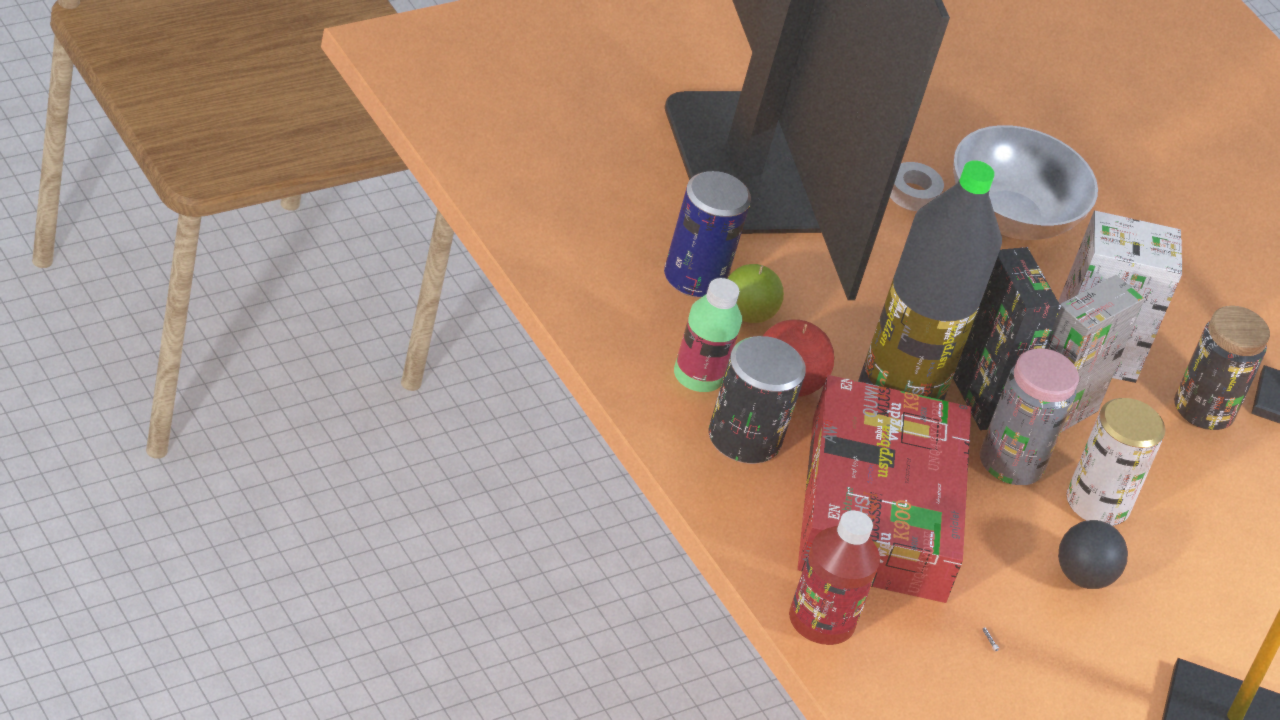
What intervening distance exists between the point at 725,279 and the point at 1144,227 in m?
0.45

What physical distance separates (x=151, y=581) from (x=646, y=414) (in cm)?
116.3

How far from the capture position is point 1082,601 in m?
3.23

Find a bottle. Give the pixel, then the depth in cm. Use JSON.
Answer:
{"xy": [936, 289], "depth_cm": 321.2}

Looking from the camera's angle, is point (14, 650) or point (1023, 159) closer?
point (1023, 159)

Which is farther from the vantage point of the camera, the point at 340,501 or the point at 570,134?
the point at 340,501

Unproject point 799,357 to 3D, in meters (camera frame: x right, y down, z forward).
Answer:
(0.154, -0.002, 3.228)

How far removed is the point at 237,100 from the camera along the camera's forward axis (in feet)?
13.87

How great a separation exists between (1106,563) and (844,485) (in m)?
0.26

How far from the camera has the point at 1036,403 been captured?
3239 mm

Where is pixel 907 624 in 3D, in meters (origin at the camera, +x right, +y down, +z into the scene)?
(0.252, 0.249, 3.158)

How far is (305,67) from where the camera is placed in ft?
14.11

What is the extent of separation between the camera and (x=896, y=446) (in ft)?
10.62

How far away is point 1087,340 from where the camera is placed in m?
3.28

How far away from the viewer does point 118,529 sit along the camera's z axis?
4294 mm

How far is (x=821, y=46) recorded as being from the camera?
3.39 metres

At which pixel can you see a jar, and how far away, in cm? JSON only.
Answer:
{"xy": [1029, 417], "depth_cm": 325.0}

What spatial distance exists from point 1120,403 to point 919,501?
23.0 centimetres

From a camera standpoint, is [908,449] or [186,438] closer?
[908,449]
